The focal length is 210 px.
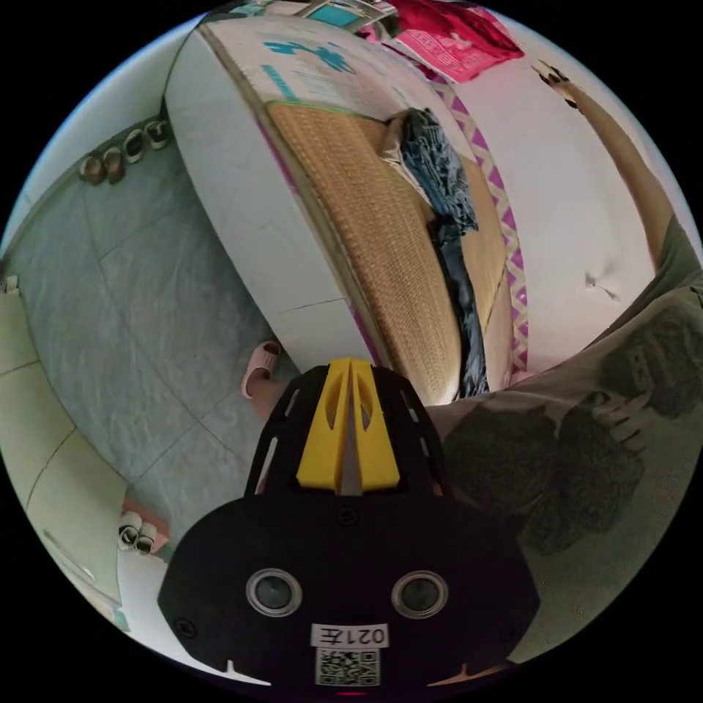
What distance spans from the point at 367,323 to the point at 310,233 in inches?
7.34

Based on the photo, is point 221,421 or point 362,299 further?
point 221,421

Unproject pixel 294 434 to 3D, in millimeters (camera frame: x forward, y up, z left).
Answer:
(75, -29, 22)

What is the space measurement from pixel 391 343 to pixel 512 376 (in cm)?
297.5

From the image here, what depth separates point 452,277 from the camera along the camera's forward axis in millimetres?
612

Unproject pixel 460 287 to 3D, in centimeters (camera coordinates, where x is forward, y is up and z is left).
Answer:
(65.5, 25.3, -38.4)

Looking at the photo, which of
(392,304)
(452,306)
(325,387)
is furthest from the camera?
(452,306)

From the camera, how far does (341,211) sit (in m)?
0.302

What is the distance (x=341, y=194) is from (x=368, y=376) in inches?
14.06

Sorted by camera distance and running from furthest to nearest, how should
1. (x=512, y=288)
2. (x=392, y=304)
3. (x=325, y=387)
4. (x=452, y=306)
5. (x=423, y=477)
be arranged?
(x=512, y=288) > (x=452, y=306) > (x=392, y=304) > (x=325, y=387) > (x=423, y=477)

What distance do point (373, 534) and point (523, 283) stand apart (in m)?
2.724

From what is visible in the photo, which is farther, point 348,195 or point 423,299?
point 423,299

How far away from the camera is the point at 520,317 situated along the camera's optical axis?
2.028 m

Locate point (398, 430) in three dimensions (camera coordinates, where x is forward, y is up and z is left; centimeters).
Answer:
(7.8, -2.9, -1.8)

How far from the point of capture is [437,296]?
561mm

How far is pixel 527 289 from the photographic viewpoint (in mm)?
1763

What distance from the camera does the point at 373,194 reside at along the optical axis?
1.163 ft

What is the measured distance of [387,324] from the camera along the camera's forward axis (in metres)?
0.401

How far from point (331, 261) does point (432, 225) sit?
1.426 feet

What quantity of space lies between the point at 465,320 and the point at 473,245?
0.475 metres

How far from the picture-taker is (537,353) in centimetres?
211.6

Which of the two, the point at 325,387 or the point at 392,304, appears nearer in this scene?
the point at 325,387

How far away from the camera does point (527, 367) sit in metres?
2.341
